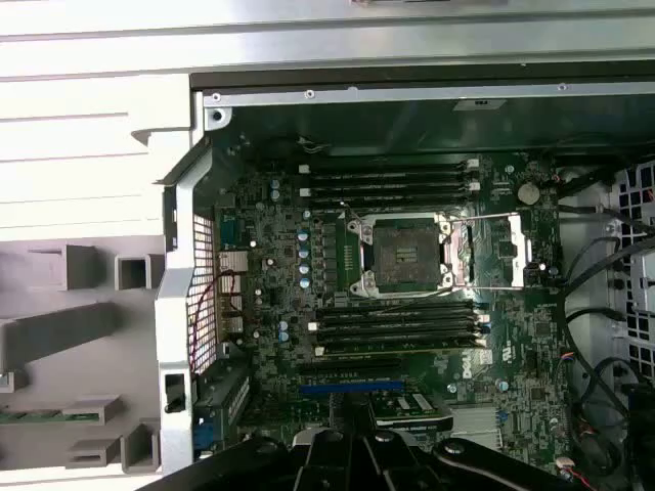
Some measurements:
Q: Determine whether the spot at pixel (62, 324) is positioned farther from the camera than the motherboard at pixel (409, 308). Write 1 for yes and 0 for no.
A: 0
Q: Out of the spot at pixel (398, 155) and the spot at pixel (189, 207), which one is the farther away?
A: The spot at pixel (398, 155)
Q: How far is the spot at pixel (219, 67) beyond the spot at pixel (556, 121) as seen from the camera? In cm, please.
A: 10.8 centimetres
